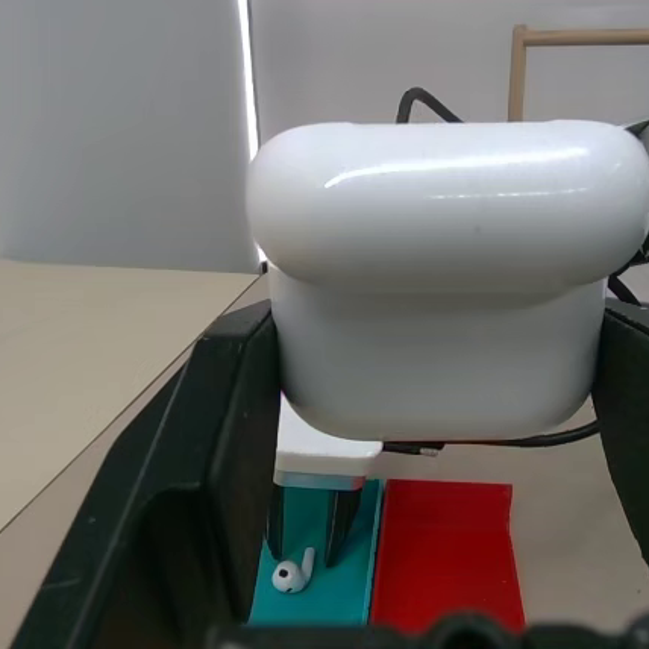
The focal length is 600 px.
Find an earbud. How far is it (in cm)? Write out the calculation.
Pixel: (291, 580)
Edges: (273, 586), (313, 564)
Size in pixels = √((313 - 273)² + (586 - 564)²) = 46 px
Real size ≈ 2.2 cm
Distance = focal length · real size / size in pixels = 600 · 2.2 / 46 = 28.7 cm
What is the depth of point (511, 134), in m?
0.077
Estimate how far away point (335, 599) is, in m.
0.290
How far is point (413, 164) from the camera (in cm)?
7.4
